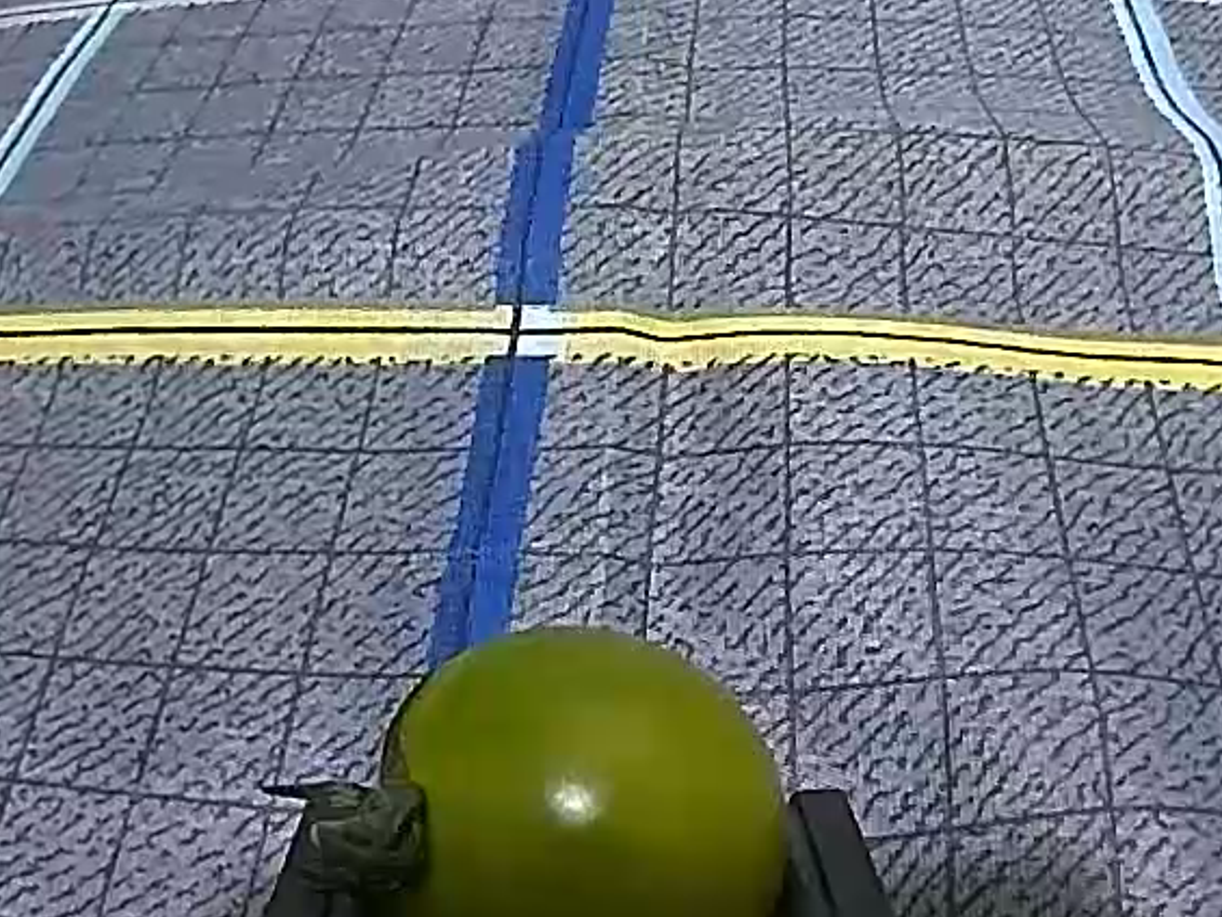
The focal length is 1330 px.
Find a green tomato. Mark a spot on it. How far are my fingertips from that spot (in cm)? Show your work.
Where the fingertips would meet: at (578, 858), depth: about 12.9 cm
Green tomato: at (598, 883), depth: about 9.7 cm
Forward = object depth - fingertip depth = 9.7 - 12.9 = -3.2 cm
Right of the fingertips: about 0.1 cm
Down from the fingertips: about -0.7 cm
Total distance = sqrt(forward^2 + right^2 + down^2) = sqrt((-3.2)^2 + 0.1^2 + (-0.7)^2) = 3.3 cm
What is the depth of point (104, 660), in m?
0.151
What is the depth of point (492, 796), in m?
0.100
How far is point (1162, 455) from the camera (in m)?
0.156
